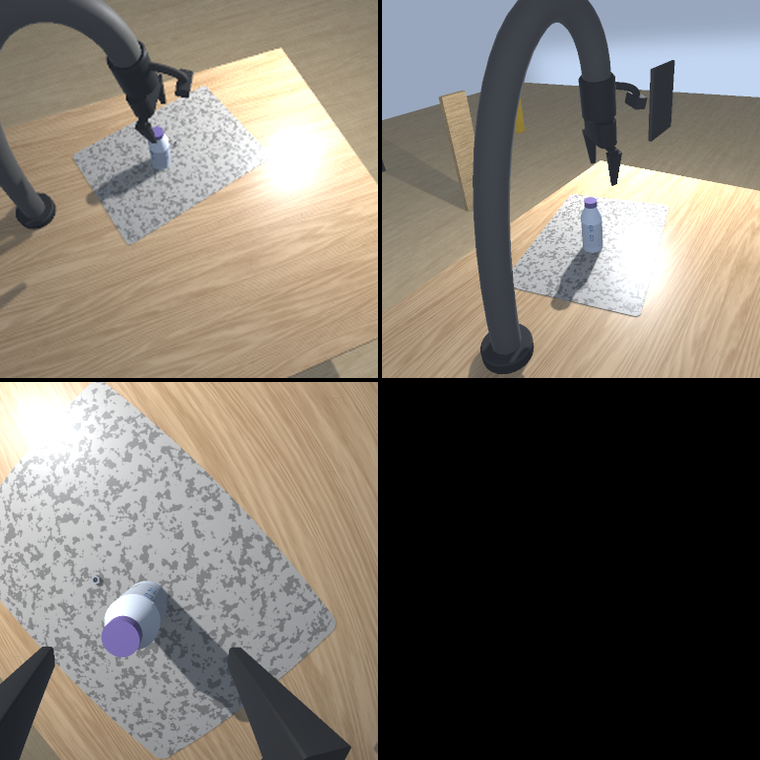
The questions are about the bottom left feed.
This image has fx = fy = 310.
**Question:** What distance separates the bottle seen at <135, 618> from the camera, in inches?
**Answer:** Around 9.3 inches.

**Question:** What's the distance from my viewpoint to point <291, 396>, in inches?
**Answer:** Maybe 12.5 inches.

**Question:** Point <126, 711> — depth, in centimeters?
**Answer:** Estimated at 36.9 centimeters.

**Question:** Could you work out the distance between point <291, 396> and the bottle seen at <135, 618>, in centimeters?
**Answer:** Close to 31.3 centimeters.

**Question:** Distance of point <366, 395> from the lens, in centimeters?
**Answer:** Estimated at 31.3 centimeters.

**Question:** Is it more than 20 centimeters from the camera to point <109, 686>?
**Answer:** yes

